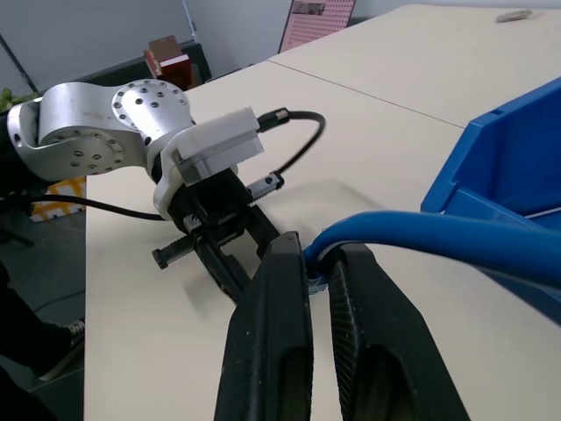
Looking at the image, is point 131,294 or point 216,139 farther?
point 131,294

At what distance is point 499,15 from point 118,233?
70.4cm

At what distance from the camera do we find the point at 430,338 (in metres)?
0.062

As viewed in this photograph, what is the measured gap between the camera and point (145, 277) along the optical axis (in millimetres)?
288

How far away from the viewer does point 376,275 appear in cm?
7.4

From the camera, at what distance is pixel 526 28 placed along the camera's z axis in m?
0.523

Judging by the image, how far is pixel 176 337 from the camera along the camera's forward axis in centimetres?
23.4

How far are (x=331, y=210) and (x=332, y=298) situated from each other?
0.220m

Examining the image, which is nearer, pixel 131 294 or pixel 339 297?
pixel 339 297

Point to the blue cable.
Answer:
(413,231)

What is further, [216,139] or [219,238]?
[219,238]

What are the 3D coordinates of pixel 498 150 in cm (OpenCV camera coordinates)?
(13.8, -3.9, 21.5)

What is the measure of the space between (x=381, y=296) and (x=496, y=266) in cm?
2.3

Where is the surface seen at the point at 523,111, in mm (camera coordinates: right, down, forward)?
(150, -62, 209)

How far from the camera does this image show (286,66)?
2.232ft

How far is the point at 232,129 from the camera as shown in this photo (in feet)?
0.571

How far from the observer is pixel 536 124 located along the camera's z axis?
0.220 metres

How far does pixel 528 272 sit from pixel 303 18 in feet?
4.133
